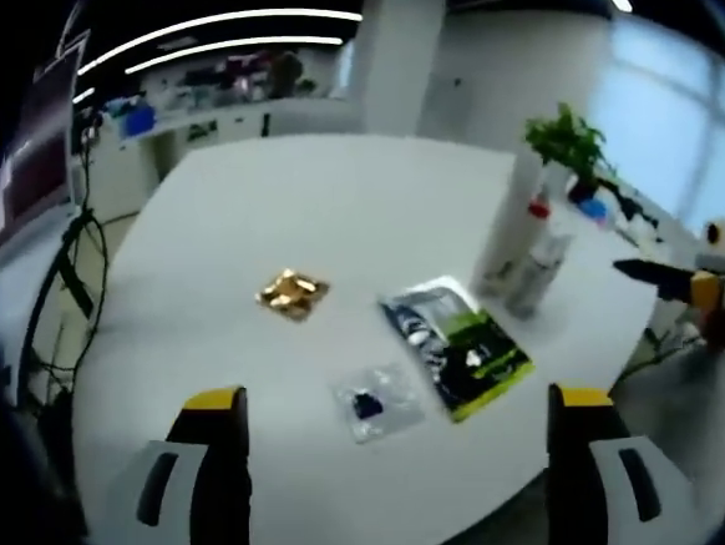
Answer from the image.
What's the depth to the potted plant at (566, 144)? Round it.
Roughly 67cm.

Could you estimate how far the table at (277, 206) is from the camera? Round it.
Roughly 45cm.

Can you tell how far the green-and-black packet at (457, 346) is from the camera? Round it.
Roughly 25cm.

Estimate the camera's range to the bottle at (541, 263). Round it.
Roughly 24cm.

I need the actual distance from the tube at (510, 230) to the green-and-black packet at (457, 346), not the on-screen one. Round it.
Roughly 14cm.

